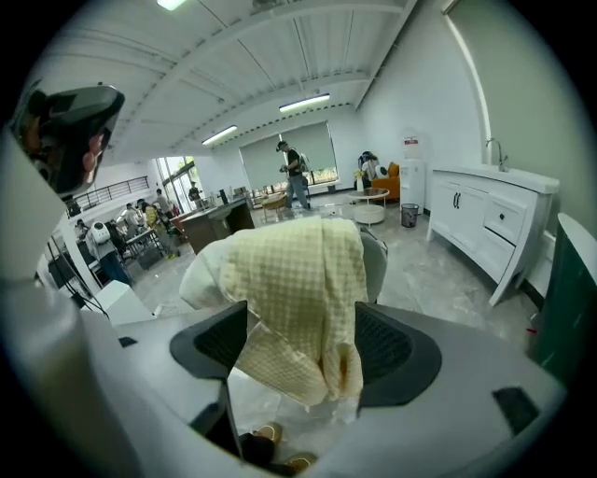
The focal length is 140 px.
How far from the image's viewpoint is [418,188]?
1.607 meters

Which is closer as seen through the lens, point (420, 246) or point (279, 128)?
point (420, 246)

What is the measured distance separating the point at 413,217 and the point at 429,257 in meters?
0.672

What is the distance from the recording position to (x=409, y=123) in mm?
1526

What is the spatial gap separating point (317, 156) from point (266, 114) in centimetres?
208.1

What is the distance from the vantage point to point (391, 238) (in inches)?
56.53

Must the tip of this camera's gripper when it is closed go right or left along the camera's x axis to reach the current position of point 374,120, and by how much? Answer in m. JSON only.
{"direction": "right", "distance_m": 1.848}

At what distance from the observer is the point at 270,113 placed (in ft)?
10.496

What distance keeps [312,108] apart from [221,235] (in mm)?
4540

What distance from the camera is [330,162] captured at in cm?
439.6

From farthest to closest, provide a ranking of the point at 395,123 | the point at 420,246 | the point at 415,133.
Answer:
the point at 395,123
the point at 415,133
the point at 420,246

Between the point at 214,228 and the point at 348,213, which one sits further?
the point at 348,213

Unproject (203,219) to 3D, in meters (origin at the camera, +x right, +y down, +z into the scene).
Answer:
(-0.936, -0.171, 1.225)

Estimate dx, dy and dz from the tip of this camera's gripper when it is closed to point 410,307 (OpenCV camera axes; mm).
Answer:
(713, 393, 594)

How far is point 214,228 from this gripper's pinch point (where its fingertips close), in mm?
1491

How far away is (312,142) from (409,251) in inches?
178.31

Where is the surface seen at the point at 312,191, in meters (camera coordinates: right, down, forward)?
(0.470, -1.561, 4.704)

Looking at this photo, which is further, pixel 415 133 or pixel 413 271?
pixel 415 133

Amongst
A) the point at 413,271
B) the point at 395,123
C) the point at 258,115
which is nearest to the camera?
the point at 413,271

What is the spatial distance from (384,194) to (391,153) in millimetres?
1714

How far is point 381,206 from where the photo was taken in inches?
73.47

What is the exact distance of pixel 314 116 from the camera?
370.4 centimetres

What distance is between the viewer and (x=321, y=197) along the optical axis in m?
4.258

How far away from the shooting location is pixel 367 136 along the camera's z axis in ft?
11.000

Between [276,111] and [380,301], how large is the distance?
15.557ft

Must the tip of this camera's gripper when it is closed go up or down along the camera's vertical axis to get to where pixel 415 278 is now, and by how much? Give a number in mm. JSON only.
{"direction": "down", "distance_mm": 265}

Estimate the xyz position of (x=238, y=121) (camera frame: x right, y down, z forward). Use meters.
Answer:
(-1.690, -3.203, 3.088)
